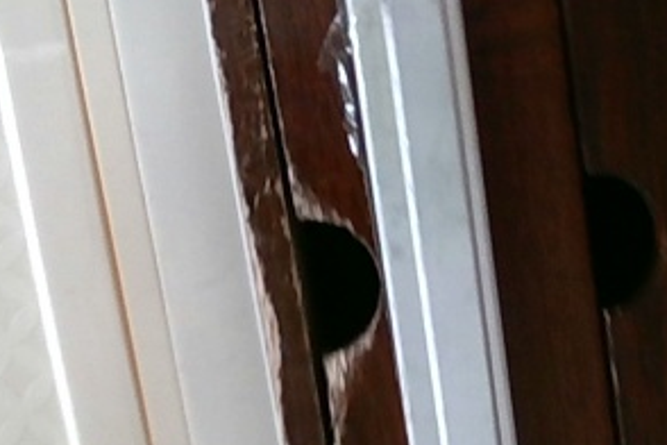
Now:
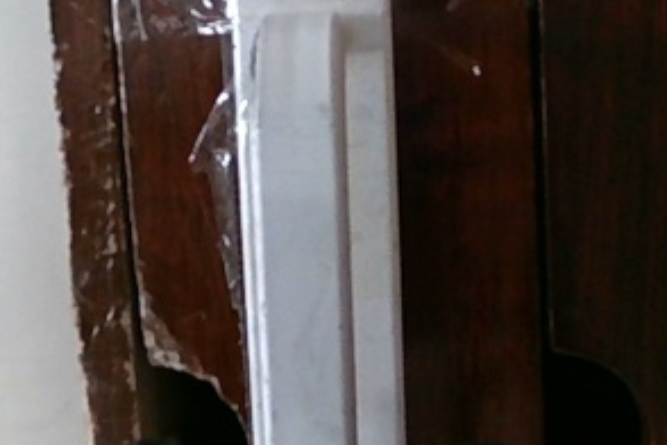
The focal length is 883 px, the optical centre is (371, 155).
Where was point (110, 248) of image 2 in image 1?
[262, 135]
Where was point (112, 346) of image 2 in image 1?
[270, 207]
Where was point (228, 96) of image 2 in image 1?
[341, 13]
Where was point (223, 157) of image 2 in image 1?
[341, 58]
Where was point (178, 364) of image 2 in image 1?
[320, 216]
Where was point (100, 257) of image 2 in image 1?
[256, 143]
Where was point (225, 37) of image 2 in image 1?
out of view
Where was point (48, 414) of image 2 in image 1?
[217, 274]
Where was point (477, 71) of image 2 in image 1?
out of view
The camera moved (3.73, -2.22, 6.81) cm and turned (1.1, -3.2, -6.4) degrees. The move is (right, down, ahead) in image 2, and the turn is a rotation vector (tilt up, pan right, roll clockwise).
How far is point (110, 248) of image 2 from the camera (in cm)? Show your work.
In image 1: (262, 135)
Lens distortion: small
Without the rotation = (262, 135) rotated by (-1.1, 3.2, 6.4) degrees = (314, 143)
Shift in x = 314 − 110 = 204 px
Pixels from centre = 314 − 371 = -57 px
Depth = (focal length × move right − pixels from centre × move ahead) ÷ shift = (883 × 3.73 − (-57) × 6.81) ÷ 204 = (3293.59 − (-388.17)) ÷ 204 = 3681.76 ÷ 204 = 18.0 cm
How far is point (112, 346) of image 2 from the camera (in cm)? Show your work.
In image 1: (270, 207)
Lens distortion: small
Without the rotation = (270, 207) rotated by (-1.1, 3.2, 6.4) degrees = (313, 215)
Shift in x = 313 − 112 = 201 px
Pixels from centre = 313 − 371 = -58 px
Depth = (focal length × move right − pixels from centre × move ahead) ÷ shift = (883 × 3.73 − (-58) × 6.81) ÷ 201 = (3293.59 − (-394.98)) ÷ 201 = 3688.57 ÷ 201 = 18.4 cm
